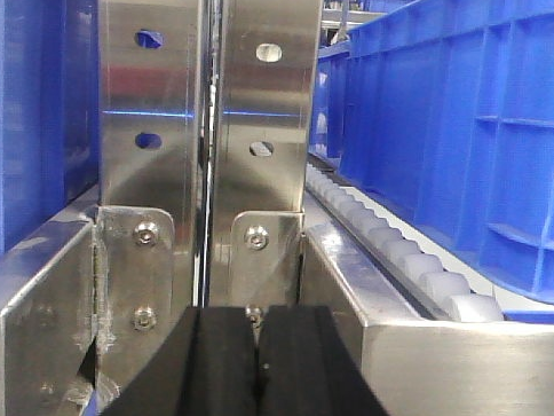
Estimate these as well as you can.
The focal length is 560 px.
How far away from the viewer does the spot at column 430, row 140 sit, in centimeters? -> 37.7 cm.
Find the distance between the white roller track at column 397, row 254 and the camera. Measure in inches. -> 13.4 in.
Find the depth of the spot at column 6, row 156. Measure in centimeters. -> 25.2 cm.
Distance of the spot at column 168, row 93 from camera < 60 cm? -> Yes.
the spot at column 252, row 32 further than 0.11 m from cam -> Yes.
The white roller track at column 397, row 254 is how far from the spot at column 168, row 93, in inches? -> 6.6 in.
